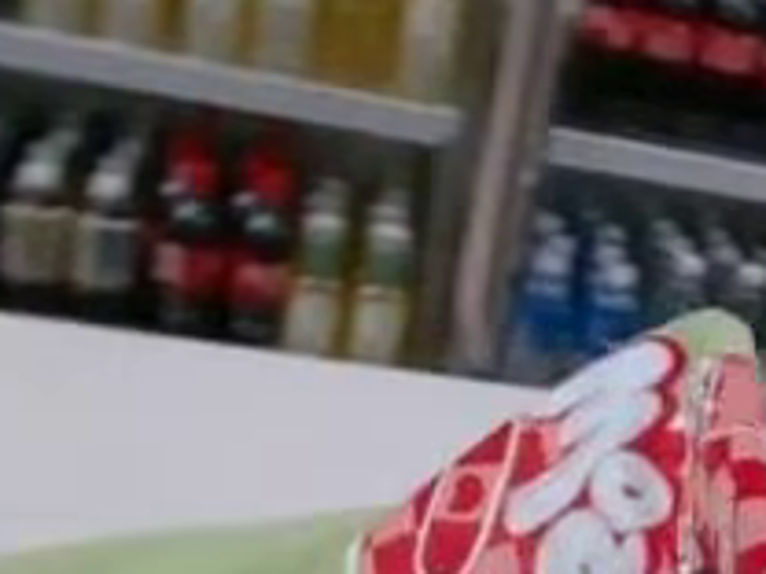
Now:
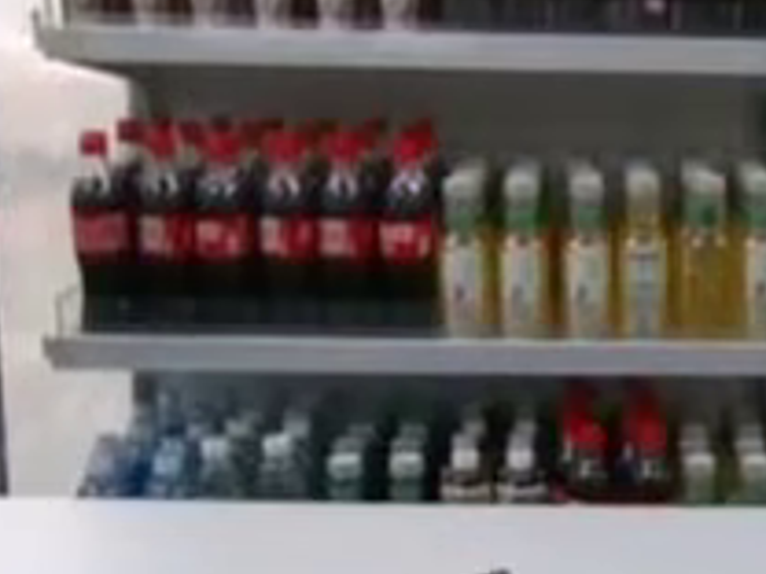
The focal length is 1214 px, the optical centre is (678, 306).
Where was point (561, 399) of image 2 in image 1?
[180, 125]
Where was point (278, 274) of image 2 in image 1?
out of view
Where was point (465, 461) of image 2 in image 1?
[41, 177]
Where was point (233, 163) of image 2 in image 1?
out of view
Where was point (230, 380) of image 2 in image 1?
out of view
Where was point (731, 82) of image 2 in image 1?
out of view
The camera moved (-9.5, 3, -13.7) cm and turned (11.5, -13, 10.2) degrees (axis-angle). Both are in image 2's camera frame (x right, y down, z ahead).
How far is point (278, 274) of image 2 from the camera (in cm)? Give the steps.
Match in image 1: out of view, so can't triangulate
Depth ≈ 141.9 cm
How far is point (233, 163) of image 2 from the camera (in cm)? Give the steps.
Match in image 1: out of view, so can't triangulate
Depth ≈ 140.2 cm
